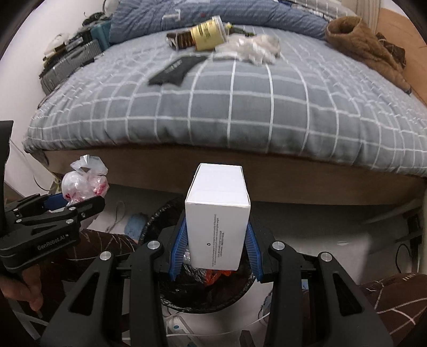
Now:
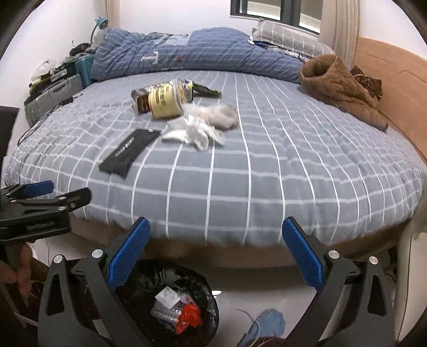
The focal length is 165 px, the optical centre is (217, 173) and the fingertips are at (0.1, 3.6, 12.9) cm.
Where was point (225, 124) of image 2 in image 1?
[271, 51]
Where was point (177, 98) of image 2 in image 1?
[221, 30]
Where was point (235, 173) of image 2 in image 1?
[292, 81]
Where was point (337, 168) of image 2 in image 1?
[372, 101]
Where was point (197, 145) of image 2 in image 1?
[252, 60]
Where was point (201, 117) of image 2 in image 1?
[252, 41]
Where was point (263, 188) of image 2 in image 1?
[317, 96]
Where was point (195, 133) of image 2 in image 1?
[249, 50]
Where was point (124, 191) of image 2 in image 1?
[180, 95]
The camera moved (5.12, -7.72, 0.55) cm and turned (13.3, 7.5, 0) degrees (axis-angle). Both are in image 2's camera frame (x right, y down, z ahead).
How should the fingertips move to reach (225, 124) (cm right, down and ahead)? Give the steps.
Same point in image 1: (271, 51)
Lens distortion: too large to triangulate
Estimated depth: about 28.0 cm
Right of the camera: about 1.4 cm
Down from the camera: about -8.7 cm
From the fingertips = (right, down, depth) - fingertips = (1.4, -8.7, 28.0) - (0.1, 3.6, 12.9) = (1.3, -12.3, 15.1) cm
Between the fingers? no
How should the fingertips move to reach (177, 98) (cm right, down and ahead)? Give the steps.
Same point in image 1: (221, 30)
Lens distortion: too large to triangulate
Estimated depth: about 28.7 cm
Right of the camera: about -7.7 cm
Down from the camera: about -14.6 cm
From the fingertips = (right, down, depth) - fingertips = (-7.7, -14.6, 28.7) - (0.1, 3.6, 12.9) = (-7.8, -18.2, 15.8) cm
Between the fingers? no
